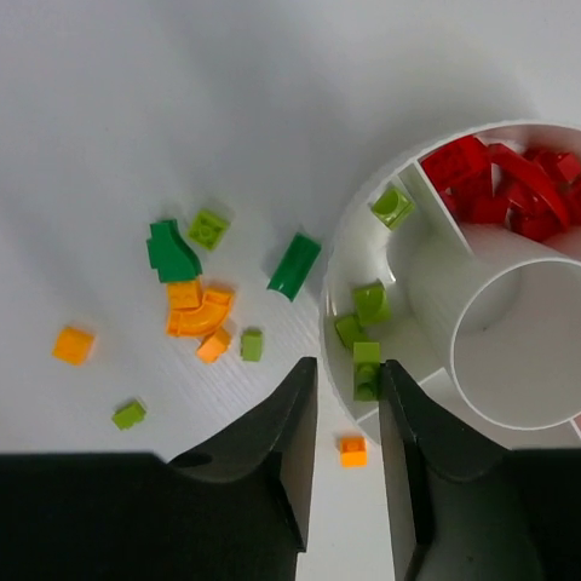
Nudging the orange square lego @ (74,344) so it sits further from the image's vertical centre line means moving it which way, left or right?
left
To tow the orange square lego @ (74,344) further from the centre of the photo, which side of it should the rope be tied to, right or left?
left
